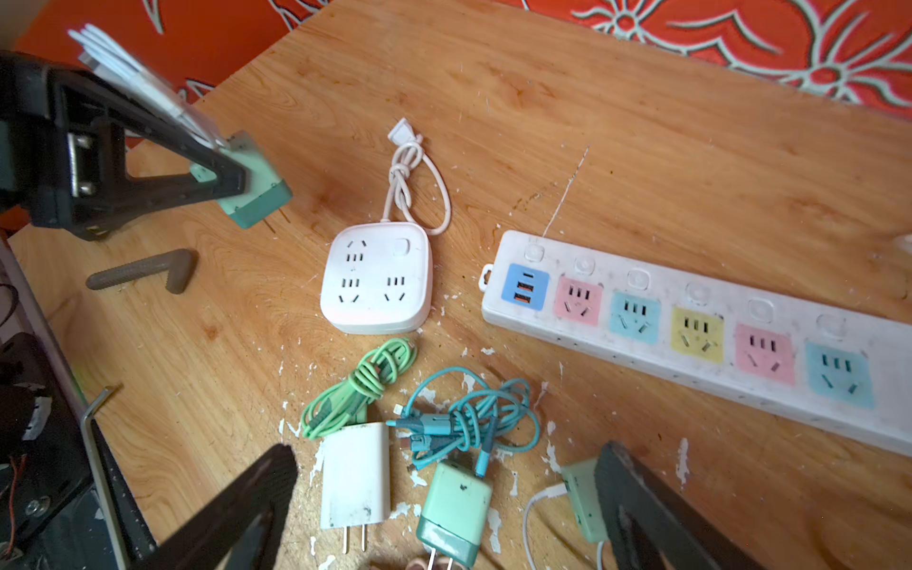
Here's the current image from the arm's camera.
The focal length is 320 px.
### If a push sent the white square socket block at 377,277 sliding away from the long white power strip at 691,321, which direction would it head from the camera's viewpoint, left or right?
left

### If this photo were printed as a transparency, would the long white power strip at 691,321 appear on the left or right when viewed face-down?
left

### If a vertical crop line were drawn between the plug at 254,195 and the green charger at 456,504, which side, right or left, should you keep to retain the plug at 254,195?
left

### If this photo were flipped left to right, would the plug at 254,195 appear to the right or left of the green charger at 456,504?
right

